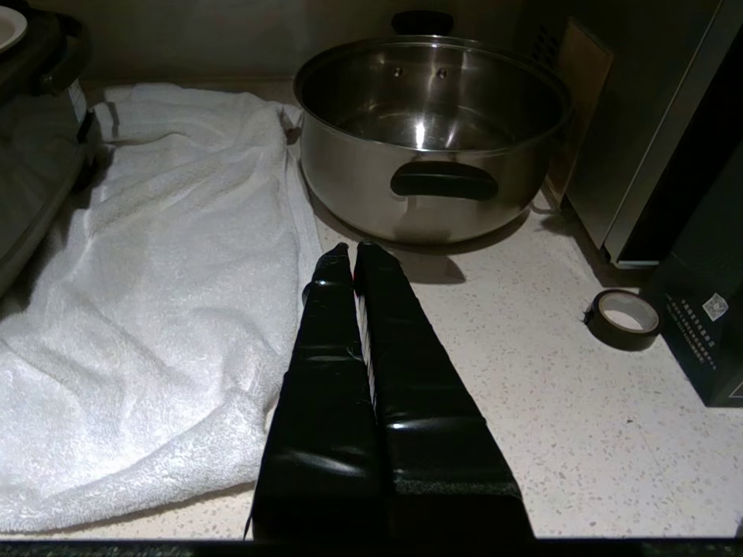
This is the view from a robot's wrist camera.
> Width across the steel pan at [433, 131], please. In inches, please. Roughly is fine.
Roughly 8 inches
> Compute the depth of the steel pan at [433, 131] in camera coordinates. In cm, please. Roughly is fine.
Roughly 55 centimeters
